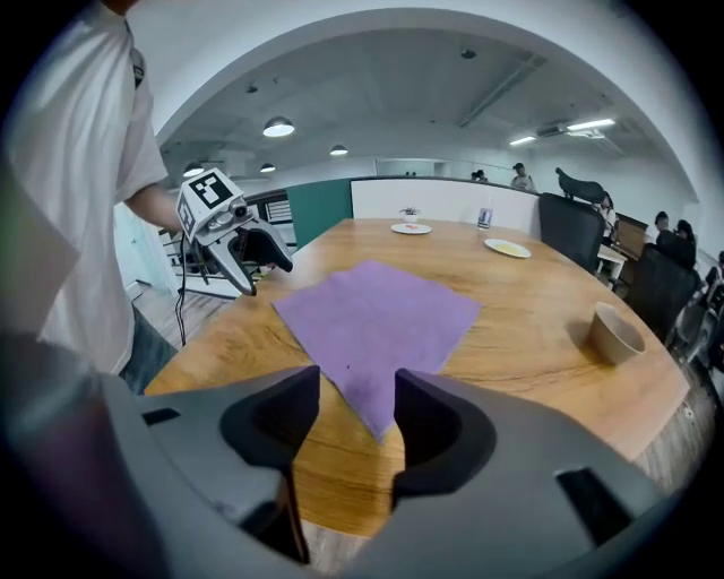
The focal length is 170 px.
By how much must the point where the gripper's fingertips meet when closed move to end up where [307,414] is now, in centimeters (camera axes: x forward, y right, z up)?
(-2.7, -2.2, -1.8)

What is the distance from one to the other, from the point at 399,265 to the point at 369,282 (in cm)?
10.3

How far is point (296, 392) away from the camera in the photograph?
0.072 meters

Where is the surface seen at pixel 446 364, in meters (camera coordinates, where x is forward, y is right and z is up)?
(0.162, 0.092, -0.084)

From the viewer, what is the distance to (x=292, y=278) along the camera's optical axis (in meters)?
0.348

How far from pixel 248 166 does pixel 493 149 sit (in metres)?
7.893

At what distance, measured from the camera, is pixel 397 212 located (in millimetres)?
837

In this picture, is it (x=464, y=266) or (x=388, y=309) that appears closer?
(x=388, y=309)

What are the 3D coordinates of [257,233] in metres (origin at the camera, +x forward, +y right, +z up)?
(0.248, -0.167, 0.086)

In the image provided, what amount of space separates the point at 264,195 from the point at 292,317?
1243 mm

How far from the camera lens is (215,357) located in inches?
6.90

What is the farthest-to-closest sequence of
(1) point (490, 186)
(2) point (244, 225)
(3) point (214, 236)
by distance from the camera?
(1) point (490, 186) → (2) point (244, 225) → (3) point (214, 236)

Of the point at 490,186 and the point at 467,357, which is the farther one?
the point at 490,186

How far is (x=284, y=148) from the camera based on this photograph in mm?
4451

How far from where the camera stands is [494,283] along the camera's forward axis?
0.947 feet

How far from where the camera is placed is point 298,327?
221 millimetres

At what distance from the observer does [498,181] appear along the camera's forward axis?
3.974 meters

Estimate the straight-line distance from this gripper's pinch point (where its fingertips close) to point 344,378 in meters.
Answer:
0.063

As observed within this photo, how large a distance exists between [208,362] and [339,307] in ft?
0.656

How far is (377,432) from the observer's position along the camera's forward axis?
0.369 ft

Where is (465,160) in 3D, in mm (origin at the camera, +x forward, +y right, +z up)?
(3950, 3179, 3805)

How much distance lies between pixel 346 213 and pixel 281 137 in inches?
239.66

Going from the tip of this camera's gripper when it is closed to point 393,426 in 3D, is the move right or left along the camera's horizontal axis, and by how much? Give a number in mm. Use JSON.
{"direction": "right", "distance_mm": 34}

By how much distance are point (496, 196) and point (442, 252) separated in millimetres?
652

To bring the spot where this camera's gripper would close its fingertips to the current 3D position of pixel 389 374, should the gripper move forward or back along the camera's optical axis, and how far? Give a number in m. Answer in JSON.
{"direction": "forward", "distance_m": 0.051}

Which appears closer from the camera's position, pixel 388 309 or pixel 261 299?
pixel 388 309

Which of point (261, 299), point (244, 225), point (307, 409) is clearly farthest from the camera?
point (261, 299)
